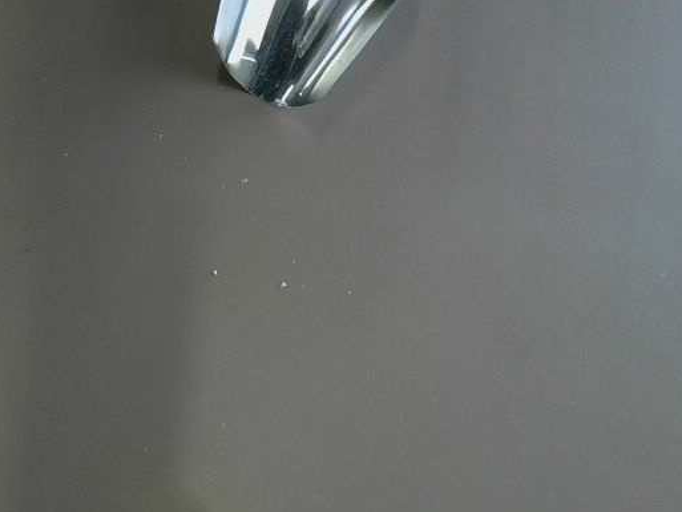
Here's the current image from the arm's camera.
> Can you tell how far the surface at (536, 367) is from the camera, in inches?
The depth is 14.6 inches.
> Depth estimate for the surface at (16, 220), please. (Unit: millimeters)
It's about 344 millimeters away.
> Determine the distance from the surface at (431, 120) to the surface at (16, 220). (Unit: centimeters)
Estimated: 24.6 centimeters.
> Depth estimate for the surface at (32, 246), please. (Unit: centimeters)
The surface at (32, 246) sits about 34.5 centimeters away.
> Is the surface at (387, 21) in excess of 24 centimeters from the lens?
Yes.
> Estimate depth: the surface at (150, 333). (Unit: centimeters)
35.3 centimeters, roughly.
